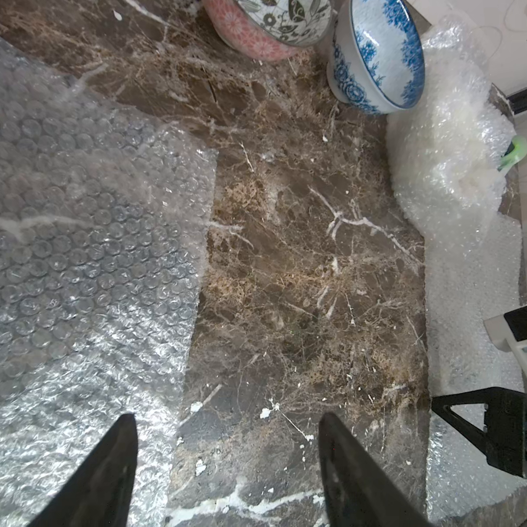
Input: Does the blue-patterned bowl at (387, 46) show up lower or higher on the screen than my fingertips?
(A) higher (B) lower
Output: A
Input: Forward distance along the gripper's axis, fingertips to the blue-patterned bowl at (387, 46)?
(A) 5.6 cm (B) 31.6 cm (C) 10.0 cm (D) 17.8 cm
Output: B
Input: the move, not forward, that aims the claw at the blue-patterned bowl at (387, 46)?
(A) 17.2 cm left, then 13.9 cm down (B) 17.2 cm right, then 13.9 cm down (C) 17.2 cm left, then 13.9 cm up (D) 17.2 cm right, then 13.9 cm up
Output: D
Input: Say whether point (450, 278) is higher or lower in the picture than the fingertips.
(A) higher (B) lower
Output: A
